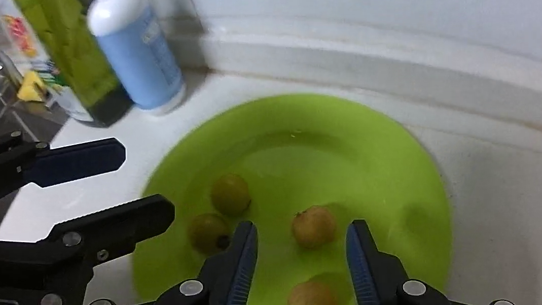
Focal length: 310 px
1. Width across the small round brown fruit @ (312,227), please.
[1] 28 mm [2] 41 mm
1
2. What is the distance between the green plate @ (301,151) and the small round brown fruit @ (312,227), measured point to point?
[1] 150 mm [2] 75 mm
2
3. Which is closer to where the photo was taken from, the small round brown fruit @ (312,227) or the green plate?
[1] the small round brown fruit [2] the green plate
1
